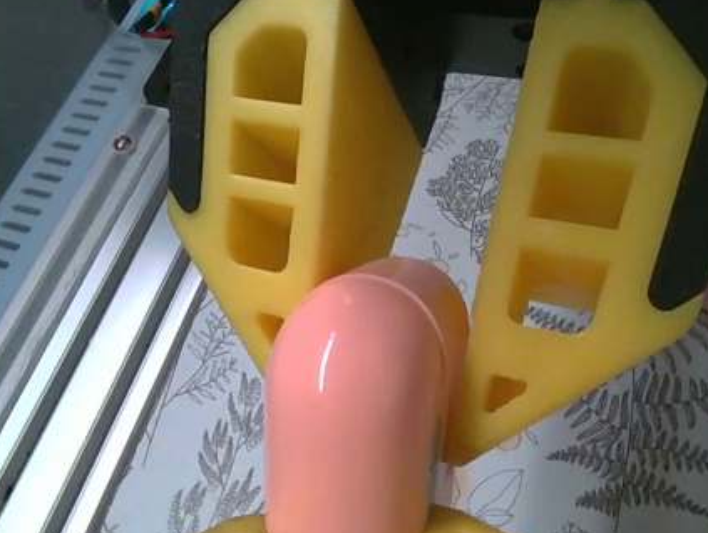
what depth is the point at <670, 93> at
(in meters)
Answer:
Maybe 0.076 m.
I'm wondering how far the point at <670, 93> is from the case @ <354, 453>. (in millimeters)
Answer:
Roughly 54 mm in a straight line.
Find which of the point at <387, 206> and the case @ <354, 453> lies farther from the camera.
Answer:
That would be the point at <387, 206>.
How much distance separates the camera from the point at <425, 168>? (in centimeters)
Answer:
Depth: 32.9 cm.
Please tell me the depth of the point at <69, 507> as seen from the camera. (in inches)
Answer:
Approximately 10.1 in.
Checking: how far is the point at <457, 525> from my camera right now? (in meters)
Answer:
Around 0.085 m.
